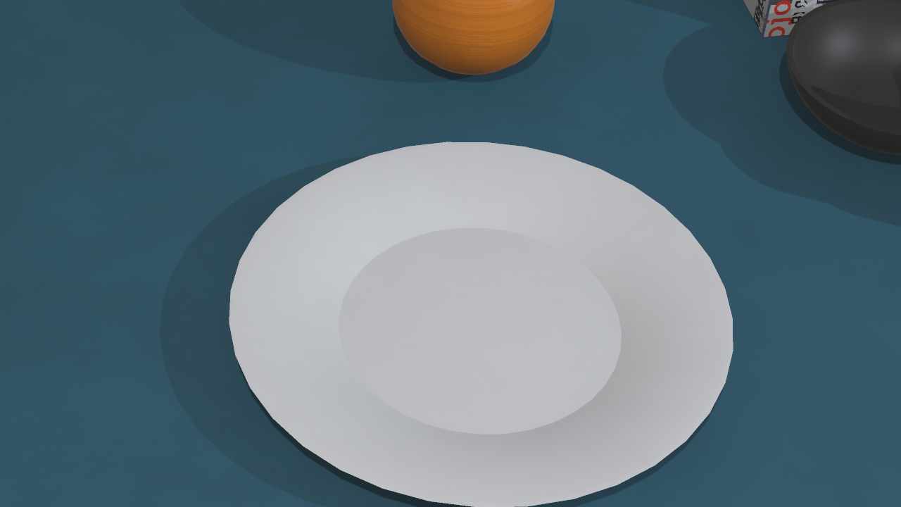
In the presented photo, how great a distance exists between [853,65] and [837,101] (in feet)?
0.089

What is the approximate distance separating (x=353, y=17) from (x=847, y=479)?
1.112ft

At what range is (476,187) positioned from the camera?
71.2cm

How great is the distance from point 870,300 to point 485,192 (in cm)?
16.7

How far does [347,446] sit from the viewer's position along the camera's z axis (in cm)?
60.3

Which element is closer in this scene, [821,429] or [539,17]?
[821,429]

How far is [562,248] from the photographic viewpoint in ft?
2.288

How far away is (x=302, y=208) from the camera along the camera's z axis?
2.271 feet

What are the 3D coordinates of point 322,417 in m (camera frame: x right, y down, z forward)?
(-0.047, 0.061, 0.614)

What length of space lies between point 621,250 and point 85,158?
0.237 meters

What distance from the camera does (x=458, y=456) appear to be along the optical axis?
607 millimetres

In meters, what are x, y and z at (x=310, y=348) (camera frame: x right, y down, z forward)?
(-0.054, 0.037, 0.643)

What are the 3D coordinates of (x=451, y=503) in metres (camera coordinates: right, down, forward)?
(0.000, 0.088, 0.585)

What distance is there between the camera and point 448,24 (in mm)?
741

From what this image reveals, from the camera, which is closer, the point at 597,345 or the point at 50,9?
the point at 597,345

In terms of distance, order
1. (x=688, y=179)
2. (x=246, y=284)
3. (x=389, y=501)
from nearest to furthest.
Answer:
(x=389, y=501)
(x=246, y=284)
(x=688, y=179)

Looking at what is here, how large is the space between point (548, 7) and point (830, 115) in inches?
5.32

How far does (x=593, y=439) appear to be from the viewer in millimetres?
616

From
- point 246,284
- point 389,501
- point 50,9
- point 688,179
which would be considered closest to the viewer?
point 389,501

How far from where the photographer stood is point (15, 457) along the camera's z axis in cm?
60.9

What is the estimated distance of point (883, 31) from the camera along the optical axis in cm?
79.8

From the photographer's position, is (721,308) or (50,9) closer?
(721,308)

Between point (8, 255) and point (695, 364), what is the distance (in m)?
0.282
